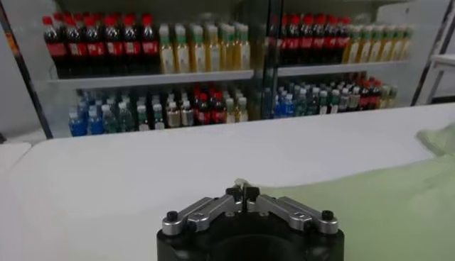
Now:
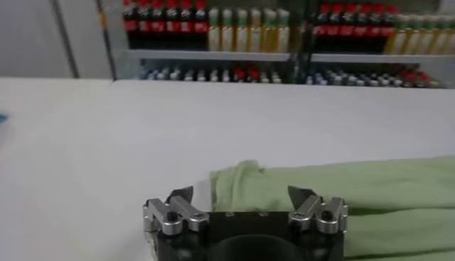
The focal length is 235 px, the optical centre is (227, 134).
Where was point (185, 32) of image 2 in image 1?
[132, 54]
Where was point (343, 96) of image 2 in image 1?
[357, 127]
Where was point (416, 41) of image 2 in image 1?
[367, 50]
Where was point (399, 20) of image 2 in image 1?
[351, 30]
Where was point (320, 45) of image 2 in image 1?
[283, 59]
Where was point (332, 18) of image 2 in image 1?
[292, 31]
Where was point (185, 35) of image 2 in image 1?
[131, 57]
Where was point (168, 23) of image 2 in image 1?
[109, 44]
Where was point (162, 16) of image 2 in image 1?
[100, 37]
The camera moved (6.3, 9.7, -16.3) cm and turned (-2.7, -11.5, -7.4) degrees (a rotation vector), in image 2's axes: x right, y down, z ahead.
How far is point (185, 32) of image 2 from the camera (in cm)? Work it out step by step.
In image 1: (132, 54)
Lens distortion: small
Without the rotation = (132, 54) rotated by (2.7, 11.5, 7.4) degrees = (193, 38)
Disparity in x = 193 - 185 = 8 px, too small to triangulate
Depth: about 120.5 cm
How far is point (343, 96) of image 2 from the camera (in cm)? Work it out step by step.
In image 1: (357, 127)
Lens distortion: small
Without the rotation = (357, 127) rotated by (2.7, 11.5, 7.4) degrees = (428, 137)
Disparity in x = 428 - 343 = 85 px
Pixels from centre = 428 - 227 = 201 px
Depth = (focal length * move right - pixels from centre * move ahead) / disparity = (235 * 6.3 - 201 * (-16.3)) / 85 = (1480.5 - (-3276.3)) / 85 = 4756.8 / 85 = 56.0 cm
